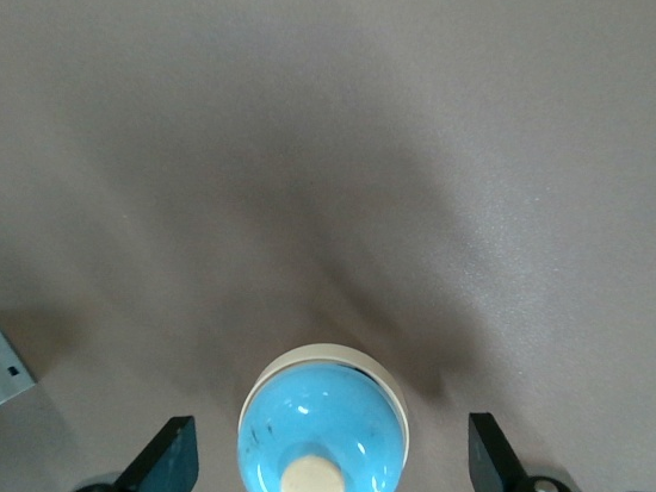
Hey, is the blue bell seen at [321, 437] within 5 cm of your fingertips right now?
Yep
